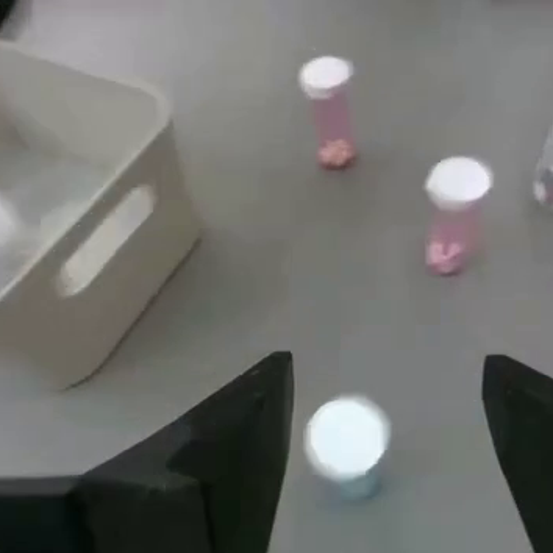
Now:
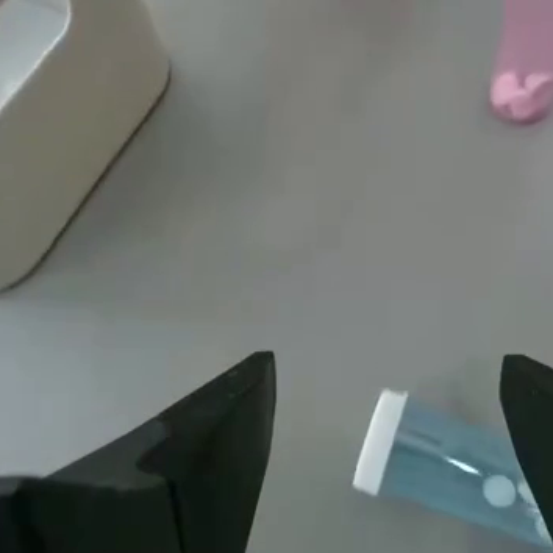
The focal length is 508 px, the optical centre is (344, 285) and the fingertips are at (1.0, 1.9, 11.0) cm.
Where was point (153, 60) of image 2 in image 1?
[195, 223]
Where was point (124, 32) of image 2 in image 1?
[181, 209]
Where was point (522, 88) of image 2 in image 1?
[445, 254]
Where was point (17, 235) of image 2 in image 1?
[93, 346]
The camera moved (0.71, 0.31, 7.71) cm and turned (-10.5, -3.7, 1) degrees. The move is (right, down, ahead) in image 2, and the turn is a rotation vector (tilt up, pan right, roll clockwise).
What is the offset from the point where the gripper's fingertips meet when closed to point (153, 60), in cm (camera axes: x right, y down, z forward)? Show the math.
Match in image 1: (195, 223)
Lens distortion: small
Without the rotation = (195, 223) rotated by (10.5, 3.7, -1) degrees = (223, 130)
Disparity in x = 223 - 153 = 70 px
Pixels from centre = 223 - 344 = -121 px
Depth = (focal length · move right - pixels from centre · move ahead) / disparity = (508 · 0.71 - (-121) · 7.71) / 70 = (360.68 - (-932.91)) / 70 = 1293.59 / 70 = 18.5 cm
Right of the camera ≈ -7.0 cm
Down from the camera ≈ -8.3 cm
Offset = (right, down, depth) - fingertips = (-7.0, -8.3, 18.5) - (1.0, 1.9, 11.0) = (-8.0, -10.2, 7.5) cm
Is that point where the fingertips would close? no
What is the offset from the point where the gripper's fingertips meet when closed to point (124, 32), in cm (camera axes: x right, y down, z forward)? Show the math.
Match in image 1: (181, 209)
Lens distortion: small
Without the rotation = (181, 209) rotated by (10.5, 3.7, -1) degrees = (208, 115)
Disparity in x = 208 - 124 = 84 px
Pixels from centre = 208 - 344 = -136 px
Depth = (focal length · move right - pixels from centre · move ahead) / disparity = (508 · 0.71 - (-136) · 7.71) / 84 = (360.68 - (-1048.56)) / 84 = 1409.24 / 84 = 16.8 cm
Right of the camera ≈ -7.4 cm
Down from the camera ≈ -8.5 cm
Offset = (right, down, depth) - fingertips = (-7.4, -8.5, 16.8) - (1.0, 1.9, 11.0) = (-8.4, -10.4, 5.8) cm
Is that point where the fingertips would close? no
